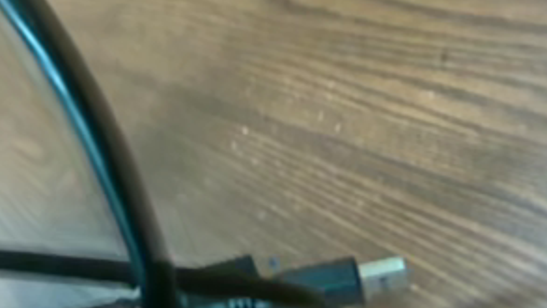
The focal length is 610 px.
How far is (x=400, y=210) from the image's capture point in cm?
25.2

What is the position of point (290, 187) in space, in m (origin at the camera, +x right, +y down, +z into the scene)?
(0.008, 0.016, 0.298)

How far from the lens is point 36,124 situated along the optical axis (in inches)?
21.40

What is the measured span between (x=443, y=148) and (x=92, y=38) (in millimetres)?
347

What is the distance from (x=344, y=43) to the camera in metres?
0.291

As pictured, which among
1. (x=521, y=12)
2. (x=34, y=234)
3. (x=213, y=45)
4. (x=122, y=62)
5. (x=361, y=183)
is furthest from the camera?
(x=34, y=234)

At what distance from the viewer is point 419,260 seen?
242 millimetres

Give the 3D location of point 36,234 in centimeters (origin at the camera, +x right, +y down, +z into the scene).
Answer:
(-19.6, 6.6, 49.3)

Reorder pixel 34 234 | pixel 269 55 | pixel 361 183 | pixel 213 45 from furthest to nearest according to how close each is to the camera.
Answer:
pixel 34 234 → pixel 213 45 → pixel 269 55 → pixel 361 183

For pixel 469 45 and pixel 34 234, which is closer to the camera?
pixel 469 45

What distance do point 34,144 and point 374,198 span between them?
37.8 cm

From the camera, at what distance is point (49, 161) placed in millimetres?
505

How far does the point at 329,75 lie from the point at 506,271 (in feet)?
0.399

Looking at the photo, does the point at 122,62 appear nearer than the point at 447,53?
No

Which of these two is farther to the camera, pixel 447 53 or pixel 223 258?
pixel 223 258

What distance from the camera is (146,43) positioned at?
16.83 inches

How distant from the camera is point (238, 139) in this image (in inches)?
13.12

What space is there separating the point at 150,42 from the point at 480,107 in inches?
10.25

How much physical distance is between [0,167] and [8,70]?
11.4 cm

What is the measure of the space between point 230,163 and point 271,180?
0.116 ft

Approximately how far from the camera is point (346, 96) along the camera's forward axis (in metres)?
0.283

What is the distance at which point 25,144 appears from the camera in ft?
1.808

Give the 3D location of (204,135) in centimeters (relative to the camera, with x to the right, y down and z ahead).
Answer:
(-4.1, -1.1, 35.6)
